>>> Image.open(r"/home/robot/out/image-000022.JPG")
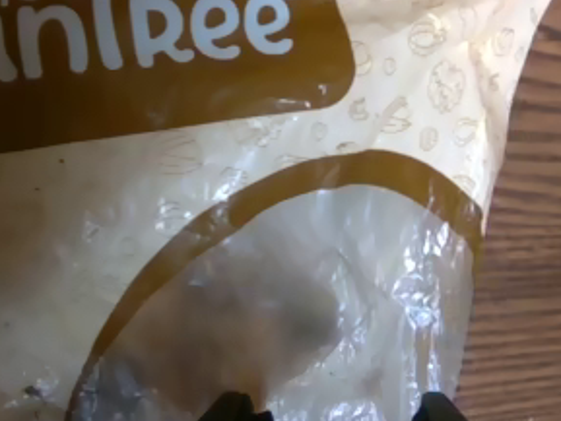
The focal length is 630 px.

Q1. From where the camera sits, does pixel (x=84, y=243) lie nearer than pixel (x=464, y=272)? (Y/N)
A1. Y.

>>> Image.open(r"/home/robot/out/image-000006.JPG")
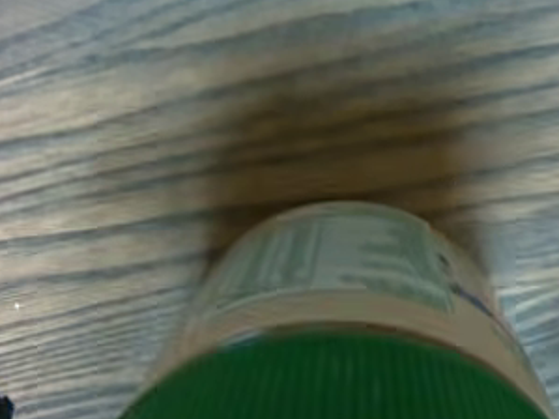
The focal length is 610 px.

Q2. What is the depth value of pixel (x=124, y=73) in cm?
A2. 13 centimeters.

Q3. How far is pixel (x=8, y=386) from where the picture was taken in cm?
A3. 15 centimeters.

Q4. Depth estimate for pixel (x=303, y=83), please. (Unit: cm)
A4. 12 centimeters.

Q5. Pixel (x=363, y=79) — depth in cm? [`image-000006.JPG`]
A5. 12 centimeters.

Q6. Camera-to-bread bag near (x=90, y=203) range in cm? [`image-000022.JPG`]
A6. 10 centimeters.

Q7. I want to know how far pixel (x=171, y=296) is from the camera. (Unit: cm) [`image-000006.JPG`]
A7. 14 centimeters.

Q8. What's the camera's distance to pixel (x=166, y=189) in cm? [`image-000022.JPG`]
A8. 11 centimeters.

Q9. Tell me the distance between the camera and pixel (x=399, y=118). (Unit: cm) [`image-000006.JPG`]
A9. 12 centimeters.

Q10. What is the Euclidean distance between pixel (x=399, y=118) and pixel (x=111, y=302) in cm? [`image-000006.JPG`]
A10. 8 centimeters.

